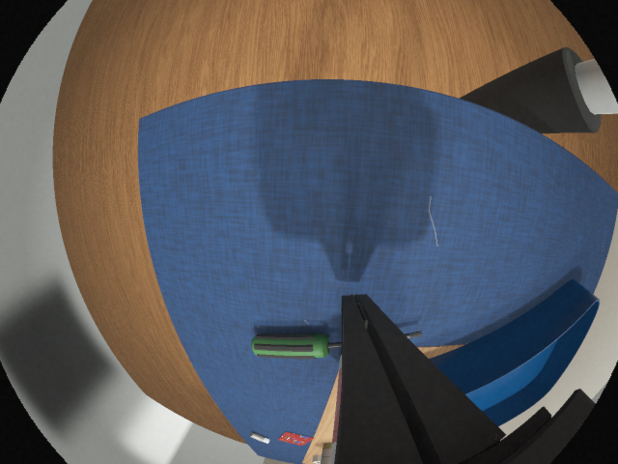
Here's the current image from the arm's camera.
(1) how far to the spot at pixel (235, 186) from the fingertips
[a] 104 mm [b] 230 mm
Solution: [a]
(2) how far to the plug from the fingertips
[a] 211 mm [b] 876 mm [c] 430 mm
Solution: [c]
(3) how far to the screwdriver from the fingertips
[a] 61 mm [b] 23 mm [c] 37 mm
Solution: [a]
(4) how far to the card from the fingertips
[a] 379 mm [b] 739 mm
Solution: [a]
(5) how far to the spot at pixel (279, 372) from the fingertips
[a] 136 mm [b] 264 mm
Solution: [a]
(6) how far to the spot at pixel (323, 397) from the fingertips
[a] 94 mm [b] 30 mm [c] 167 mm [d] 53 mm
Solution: [c]
